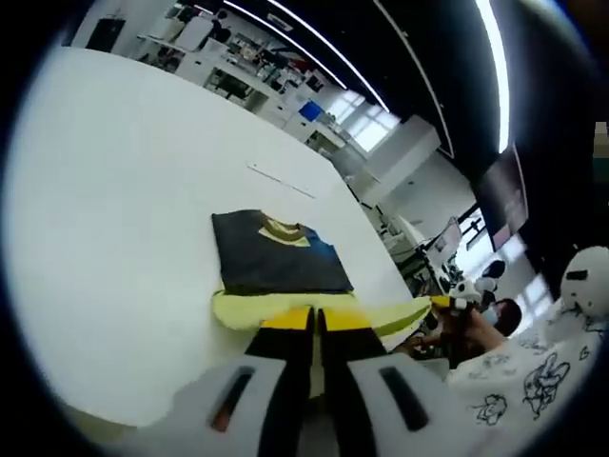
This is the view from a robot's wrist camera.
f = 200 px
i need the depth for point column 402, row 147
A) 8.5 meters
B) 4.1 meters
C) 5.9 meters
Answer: B) 4.1 meters
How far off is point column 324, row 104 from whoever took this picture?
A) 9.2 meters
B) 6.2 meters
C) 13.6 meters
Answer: B) 6.2 meters
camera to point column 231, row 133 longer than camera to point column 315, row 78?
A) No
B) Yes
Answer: A) No
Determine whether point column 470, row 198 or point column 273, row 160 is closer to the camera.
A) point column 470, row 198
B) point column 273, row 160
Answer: B) point column 273, row 160
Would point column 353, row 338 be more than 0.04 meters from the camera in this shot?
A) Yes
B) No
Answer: A) Yes
